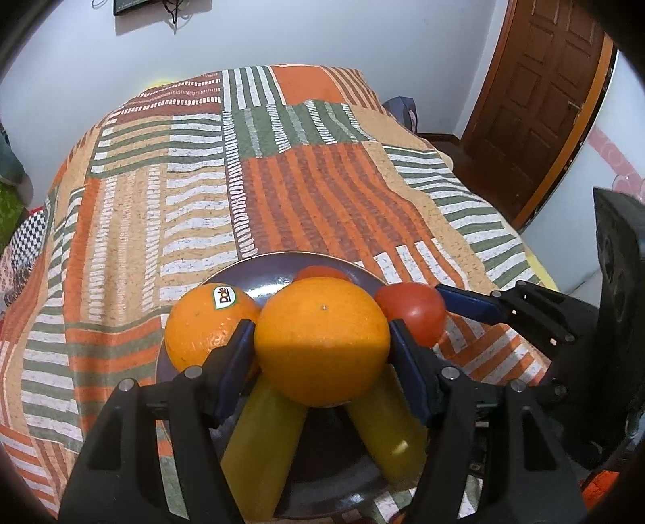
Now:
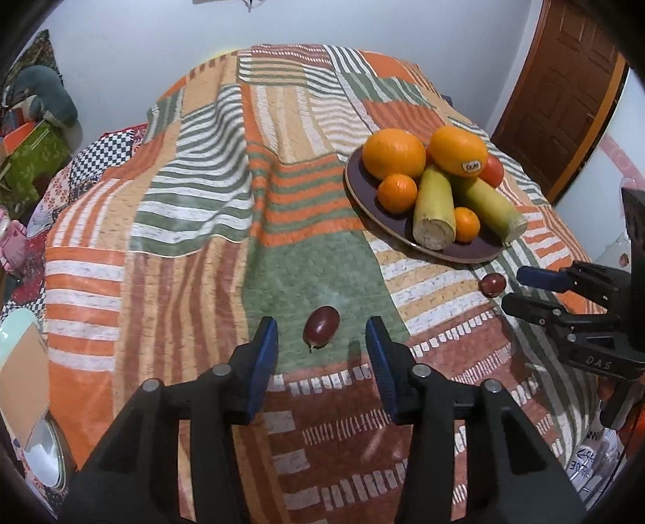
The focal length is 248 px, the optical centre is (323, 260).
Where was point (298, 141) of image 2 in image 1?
[134, 277]
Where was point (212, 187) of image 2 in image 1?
[62, 368]
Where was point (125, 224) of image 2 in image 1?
out of view
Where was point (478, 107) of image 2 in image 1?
[446, 105]
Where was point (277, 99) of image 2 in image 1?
[126, 196]
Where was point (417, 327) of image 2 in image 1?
out of view
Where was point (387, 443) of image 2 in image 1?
out of view
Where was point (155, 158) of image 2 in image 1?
[38, 290]
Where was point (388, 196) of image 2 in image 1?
hidden
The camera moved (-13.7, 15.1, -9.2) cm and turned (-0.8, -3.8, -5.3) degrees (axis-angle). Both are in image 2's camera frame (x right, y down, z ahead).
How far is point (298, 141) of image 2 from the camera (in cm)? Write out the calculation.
Match in image 1: (134, 277)
Lens distortion: too large to triangulate
Depth by eye ≈ 29.1 cm
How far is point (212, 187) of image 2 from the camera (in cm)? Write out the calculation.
Match in image 1: (62, 368)
Lens distortion: too large to triangulate
Depth by eye ≈ 22.3 cm
